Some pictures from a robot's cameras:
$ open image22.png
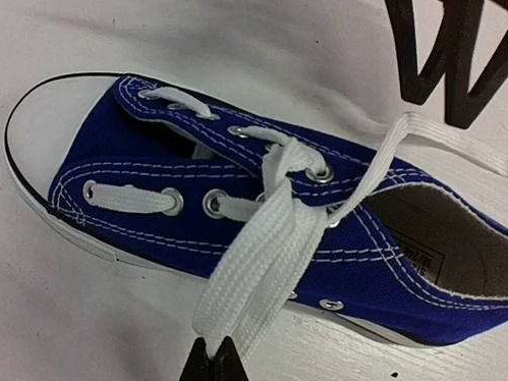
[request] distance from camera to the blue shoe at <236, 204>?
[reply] 0.107 m
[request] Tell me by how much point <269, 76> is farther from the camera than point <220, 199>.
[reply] 0.086 m
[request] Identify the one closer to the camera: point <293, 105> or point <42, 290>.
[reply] point <42, 290>
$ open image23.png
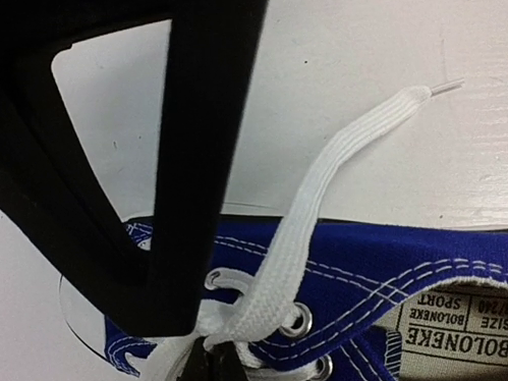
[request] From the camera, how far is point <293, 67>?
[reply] 0.176 m
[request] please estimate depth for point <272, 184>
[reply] 0.168 m
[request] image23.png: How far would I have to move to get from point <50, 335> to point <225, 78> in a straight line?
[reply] 0.269 m
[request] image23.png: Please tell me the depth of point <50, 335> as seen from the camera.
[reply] 0.221 m
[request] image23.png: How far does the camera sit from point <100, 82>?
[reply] 0.254 m
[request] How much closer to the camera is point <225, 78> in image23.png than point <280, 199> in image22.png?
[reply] 0.052 m
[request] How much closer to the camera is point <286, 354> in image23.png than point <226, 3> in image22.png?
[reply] 0.131 m
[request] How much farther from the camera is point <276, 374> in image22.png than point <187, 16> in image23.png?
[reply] 0.111 m
